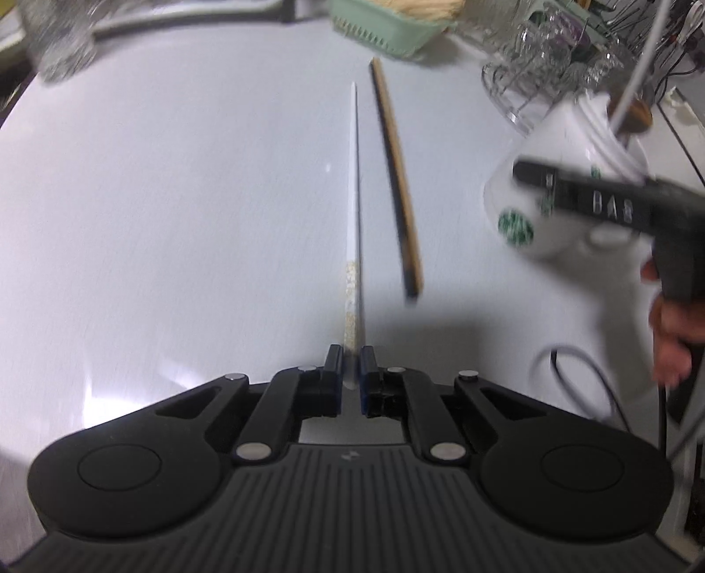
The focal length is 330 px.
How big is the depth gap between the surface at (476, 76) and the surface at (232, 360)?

Roughly 16.5 cm farther from the camera.

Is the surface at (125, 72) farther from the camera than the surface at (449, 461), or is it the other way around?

The surface at (125, 72) is farther.

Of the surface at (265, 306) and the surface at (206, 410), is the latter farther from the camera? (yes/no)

no

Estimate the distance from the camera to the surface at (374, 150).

Roughly 24.0 cm from the viewpoint.

